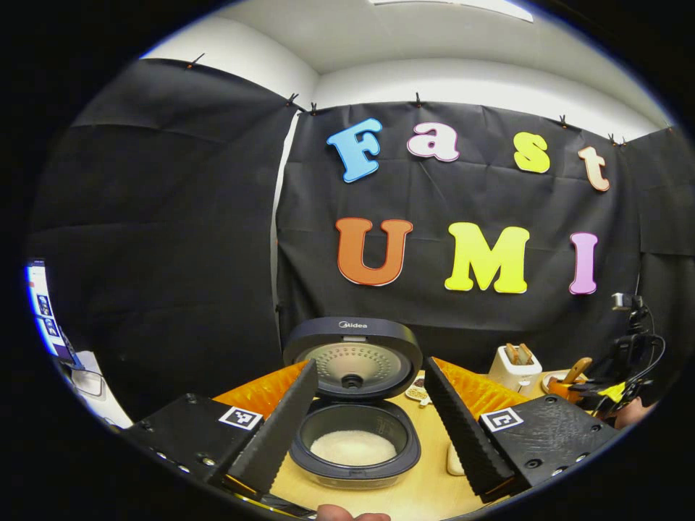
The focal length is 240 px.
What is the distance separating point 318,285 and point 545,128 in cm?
143.3

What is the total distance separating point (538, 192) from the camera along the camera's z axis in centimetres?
67.6

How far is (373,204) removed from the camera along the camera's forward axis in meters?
0.927

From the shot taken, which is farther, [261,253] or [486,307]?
[261,253]

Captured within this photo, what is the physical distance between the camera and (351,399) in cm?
36.2

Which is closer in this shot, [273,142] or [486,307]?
[486,307]

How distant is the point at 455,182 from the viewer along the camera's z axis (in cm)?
80.9

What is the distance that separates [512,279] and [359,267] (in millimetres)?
612

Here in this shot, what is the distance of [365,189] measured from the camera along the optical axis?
941 mm

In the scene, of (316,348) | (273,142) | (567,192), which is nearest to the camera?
(316,348)

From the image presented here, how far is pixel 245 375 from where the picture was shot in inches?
33.26

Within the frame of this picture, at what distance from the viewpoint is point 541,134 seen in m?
0.648

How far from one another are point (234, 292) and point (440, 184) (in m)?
0.968

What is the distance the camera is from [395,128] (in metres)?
0.899

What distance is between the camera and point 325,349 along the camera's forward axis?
323mm

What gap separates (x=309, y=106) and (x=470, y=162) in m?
0.964

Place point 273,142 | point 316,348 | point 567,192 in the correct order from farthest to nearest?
point 273,142, point 567,192, point 316,348

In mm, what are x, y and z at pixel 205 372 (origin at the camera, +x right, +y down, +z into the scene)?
(-596, 499, 699)

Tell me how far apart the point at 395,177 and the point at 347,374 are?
844 millimetres

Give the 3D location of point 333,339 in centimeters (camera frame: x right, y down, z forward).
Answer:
(-2.1, 11.5, 28.3)

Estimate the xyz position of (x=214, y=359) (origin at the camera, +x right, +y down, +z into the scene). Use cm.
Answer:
(-55.6, 44.2, 74.3)

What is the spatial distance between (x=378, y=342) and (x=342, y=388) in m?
0.176

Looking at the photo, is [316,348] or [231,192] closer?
[316,348]
